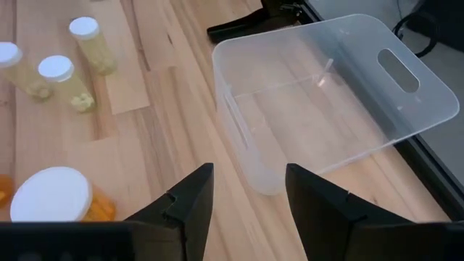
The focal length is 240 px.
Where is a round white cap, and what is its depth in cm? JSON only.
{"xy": [84, 28], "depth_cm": 23.2}
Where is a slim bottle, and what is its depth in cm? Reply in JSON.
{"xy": [55, 66], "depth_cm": 20.7}
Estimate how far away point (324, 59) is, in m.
0.30
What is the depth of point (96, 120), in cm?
25.3
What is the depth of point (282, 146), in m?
0.26
